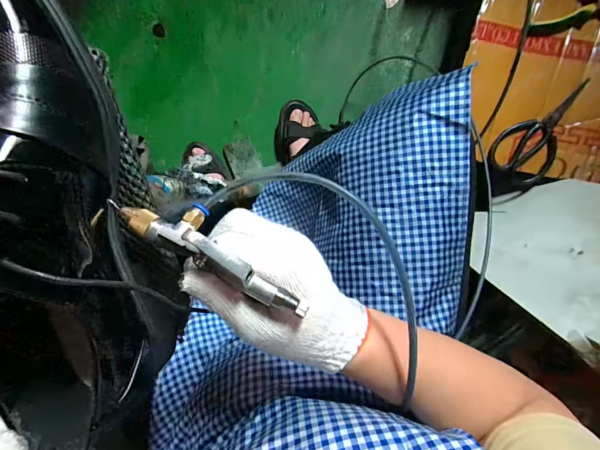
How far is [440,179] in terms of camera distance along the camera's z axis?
1.170 feet

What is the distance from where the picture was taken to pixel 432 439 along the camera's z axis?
0.203m

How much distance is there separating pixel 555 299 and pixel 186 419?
1.608 ft

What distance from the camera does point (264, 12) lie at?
826 mm

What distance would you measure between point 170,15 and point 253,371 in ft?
3.036

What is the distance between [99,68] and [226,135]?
70.6 cm

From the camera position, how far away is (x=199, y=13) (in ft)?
2.837

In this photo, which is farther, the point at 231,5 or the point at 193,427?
the point at 231,5

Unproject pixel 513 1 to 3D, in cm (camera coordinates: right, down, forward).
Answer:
(39.1, -40.9, 60.1)

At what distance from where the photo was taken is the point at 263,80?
34.06 inches

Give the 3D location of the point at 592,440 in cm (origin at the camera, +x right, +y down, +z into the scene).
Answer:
(21.5, 15.8, 23.4)

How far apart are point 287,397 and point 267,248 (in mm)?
146

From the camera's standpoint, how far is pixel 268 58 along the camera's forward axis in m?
0.852

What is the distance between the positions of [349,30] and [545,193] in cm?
59.4

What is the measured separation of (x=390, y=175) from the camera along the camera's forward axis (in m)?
0.365

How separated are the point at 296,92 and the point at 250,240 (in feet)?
2.464

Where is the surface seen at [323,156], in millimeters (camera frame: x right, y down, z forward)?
(32, -94, 449)

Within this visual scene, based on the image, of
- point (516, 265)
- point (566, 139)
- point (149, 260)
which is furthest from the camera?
point (566, 139)

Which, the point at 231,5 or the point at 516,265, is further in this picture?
the point at 231,5

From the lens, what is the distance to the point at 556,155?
0.621m

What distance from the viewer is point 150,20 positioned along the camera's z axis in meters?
0.884

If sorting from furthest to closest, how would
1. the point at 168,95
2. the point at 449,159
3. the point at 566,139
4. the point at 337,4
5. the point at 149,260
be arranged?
the point at 168,95 → the point at 337,4 → the point at 566,139 → the point at 449,159 → the point at 149,260

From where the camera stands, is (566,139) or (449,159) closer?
(449,159)
